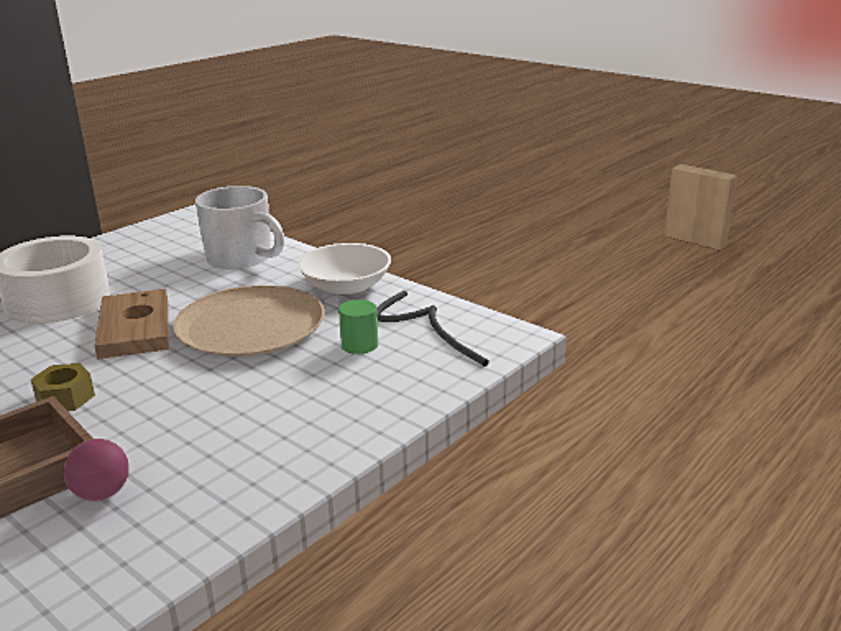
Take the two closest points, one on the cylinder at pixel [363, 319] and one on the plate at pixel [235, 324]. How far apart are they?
approx. 24 mm

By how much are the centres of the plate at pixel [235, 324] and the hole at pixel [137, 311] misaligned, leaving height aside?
approx. 103 mm

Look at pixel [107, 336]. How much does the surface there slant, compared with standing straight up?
approx. 89°

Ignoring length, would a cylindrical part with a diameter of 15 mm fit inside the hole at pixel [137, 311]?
yes

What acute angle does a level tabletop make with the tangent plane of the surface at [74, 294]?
approx. 90°

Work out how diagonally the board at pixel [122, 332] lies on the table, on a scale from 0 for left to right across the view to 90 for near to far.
approx. 75°

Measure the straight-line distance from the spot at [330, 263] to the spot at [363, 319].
approx. 174 mm

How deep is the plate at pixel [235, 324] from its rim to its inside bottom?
approx. 9 mm

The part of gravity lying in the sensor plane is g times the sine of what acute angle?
approx. 63°

